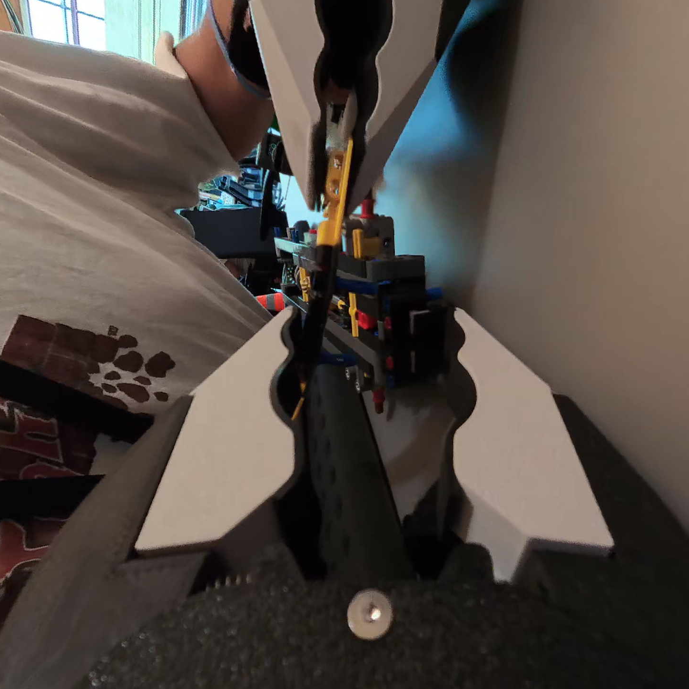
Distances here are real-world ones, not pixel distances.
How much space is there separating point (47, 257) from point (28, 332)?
0.054 m

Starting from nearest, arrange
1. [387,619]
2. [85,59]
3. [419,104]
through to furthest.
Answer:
[387,619], [419,104], [85,59]

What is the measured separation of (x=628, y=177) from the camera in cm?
9.6

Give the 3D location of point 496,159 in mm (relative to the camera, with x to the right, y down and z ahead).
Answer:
(64, -75, 153)

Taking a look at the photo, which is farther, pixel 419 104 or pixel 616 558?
pixel 419 104

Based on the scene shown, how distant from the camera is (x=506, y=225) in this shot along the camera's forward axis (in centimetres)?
14.2

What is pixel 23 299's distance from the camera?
0.815 ft

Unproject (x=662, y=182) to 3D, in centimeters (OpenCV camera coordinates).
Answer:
(7.8, -4.0, 8.7)

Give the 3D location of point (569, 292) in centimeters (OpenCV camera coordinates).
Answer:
(6.8, -1.5, 11.0)

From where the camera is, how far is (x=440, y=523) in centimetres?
15.4

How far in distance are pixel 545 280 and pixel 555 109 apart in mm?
59

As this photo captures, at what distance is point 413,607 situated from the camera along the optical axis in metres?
0.049

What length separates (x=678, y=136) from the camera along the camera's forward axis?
85 mm

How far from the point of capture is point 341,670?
4.4 cm

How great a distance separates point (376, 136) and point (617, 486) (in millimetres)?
122

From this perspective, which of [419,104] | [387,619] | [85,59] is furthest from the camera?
[85,59]

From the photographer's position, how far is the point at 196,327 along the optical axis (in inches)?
11.66

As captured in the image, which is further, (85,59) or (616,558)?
(85,59)

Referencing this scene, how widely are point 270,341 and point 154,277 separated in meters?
0.220

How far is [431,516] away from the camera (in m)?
0.162

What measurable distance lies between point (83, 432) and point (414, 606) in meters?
0.243

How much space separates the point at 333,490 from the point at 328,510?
0.045ft
